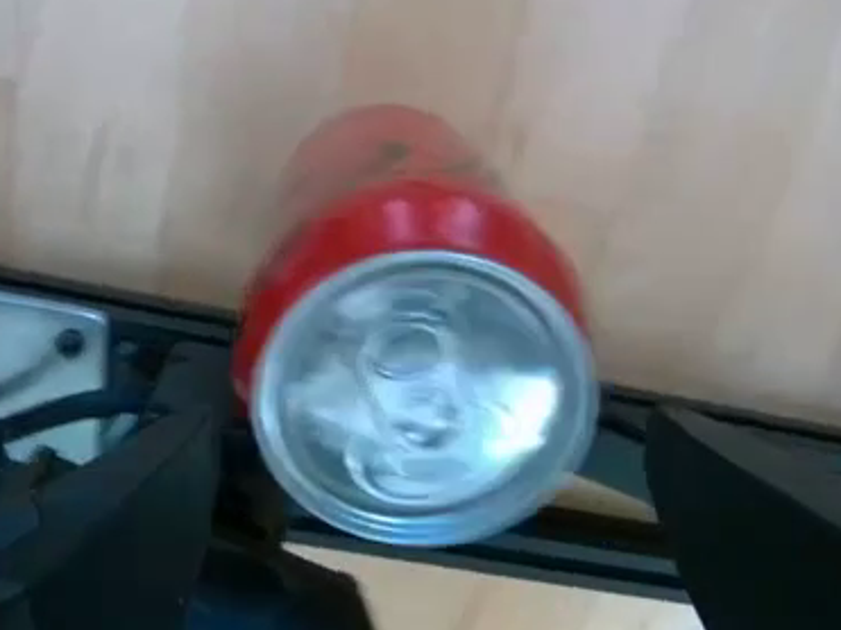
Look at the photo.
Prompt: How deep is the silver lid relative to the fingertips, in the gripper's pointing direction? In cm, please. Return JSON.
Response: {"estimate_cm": 1.4}

